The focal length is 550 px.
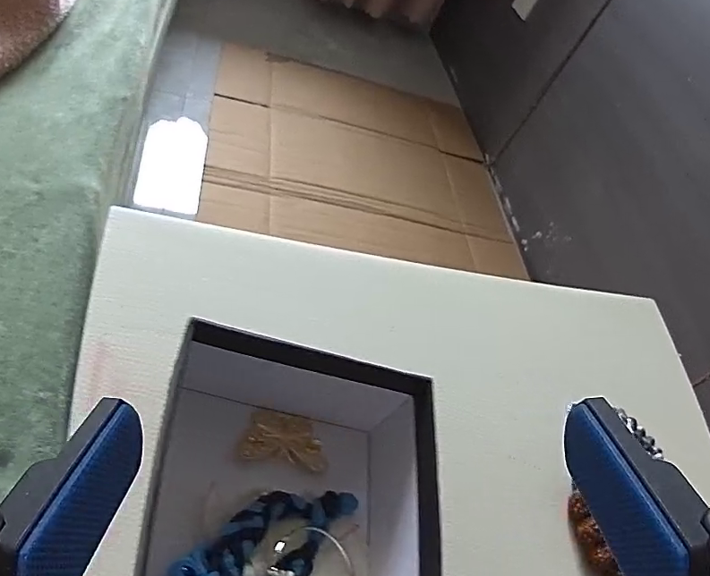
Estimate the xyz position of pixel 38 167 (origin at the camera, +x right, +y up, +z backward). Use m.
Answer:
(-0.182, 0.066, -0.274)

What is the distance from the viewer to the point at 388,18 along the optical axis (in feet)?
5.344

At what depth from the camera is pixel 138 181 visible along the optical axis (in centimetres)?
87.3

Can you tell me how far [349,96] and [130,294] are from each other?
1.127 m

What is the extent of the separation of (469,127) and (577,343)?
3.770 feet

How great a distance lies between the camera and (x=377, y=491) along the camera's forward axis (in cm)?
23.7

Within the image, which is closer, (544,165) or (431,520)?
(431,520)

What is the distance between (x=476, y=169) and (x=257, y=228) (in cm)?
62.8

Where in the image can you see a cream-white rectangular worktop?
(346, 304)

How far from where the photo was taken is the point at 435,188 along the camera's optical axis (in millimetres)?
1179

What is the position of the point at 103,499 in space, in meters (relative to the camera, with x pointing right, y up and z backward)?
(-0.046, -0.040, -0.089)

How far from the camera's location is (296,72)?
49.33 inches

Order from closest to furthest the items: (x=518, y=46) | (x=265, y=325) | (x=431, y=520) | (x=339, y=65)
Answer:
(x=431, y=520) → (x=265, y=325) → (x=518, y=46) → (x=339, y=65)

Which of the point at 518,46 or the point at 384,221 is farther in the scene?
the point at 518,46

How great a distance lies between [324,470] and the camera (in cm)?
24.3

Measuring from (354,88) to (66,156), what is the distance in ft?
3.640

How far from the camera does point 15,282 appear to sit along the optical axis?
0.233 m

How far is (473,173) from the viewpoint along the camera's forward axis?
127.9 cm
